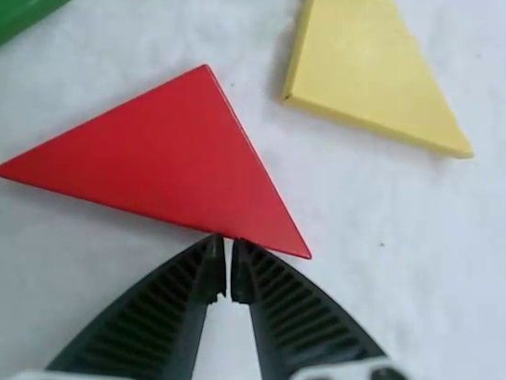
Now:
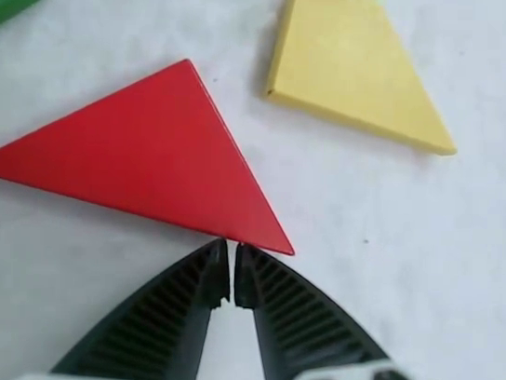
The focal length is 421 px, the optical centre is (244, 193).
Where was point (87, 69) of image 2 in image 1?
[108, 75]
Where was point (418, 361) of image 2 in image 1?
[432, 364]
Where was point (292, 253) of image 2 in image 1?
[309, 257]
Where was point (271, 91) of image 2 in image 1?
[288, 96]
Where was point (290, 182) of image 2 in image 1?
[306, 185]
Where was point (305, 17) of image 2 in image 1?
[323, 22]
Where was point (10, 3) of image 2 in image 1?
[33, 10]
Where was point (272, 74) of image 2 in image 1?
[289, 79]
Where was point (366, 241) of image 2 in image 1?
[381, 244]
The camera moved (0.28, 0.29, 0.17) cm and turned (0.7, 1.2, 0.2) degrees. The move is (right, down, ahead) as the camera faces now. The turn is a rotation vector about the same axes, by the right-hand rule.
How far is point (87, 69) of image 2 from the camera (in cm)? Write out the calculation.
In image 1: (108, 75)
Lens distortion: small
Without the rotation = (108, 75) rotated by (-0.7, -1.2, -0.2) degrees = (98, 80)
Shift in x = 98 - 87 = 11 px
Pixels from centre = 98 - 244 = -146 px
Depth = (focal length * move right - pixels from centre * move ahead) / shift = (421 * 0.28 - (-146) * 0.17) / 11 = (117.88 - (-24.82)) / 11 = 142.7 / 11 = 13.0 cm
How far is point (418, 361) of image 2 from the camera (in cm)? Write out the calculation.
In image 1: (432, 364)
Lens distortion: small
Without the rotation = (432, 364) rotated by (-0.7, -1.2, -0.2) degrees = (423, 368)
Shift in y = 368 - 361 = 7 px, too small to triangulate
Depth by eye ~ 15.2 cm
